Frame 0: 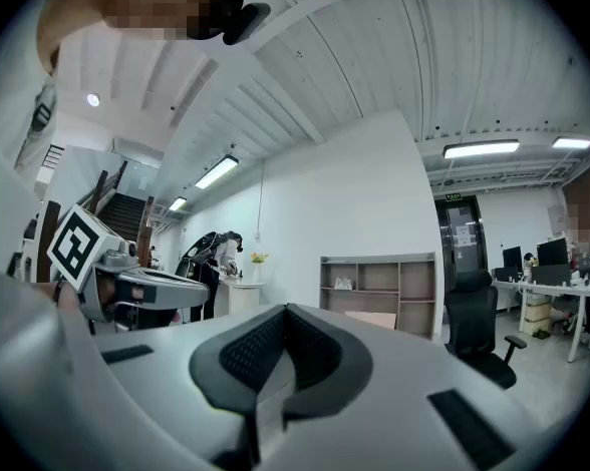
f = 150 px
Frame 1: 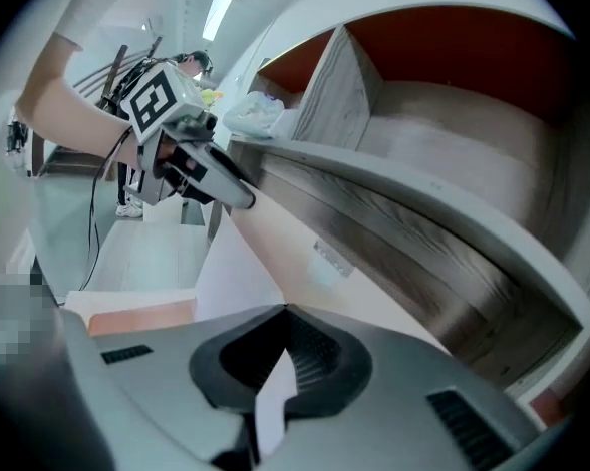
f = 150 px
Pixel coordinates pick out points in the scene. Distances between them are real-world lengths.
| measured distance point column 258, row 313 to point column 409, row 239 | 0.20 meters. |
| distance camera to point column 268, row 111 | 0.24 meters. |
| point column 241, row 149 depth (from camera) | 0.40 meters. |
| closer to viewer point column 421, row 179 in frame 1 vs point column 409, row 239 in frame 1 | Point column 421, row 179 in frame 1. |
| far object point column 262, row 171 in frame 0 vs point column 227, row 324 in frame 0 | Point column 262, row 171 in frame 0. |
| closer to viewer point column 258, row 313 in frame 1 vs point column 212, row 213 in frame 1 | Point column 258, row 313 in frame 1. |
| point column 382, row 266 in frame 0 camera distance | 1.11 meters. |
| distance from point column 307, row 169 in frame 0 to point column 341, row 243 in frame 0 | 0.99 meters. |
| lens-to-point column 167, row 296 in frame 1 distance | 0.21 meters. |
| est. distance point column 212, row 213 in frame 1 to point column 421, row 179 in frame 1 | 0.53 meters. |
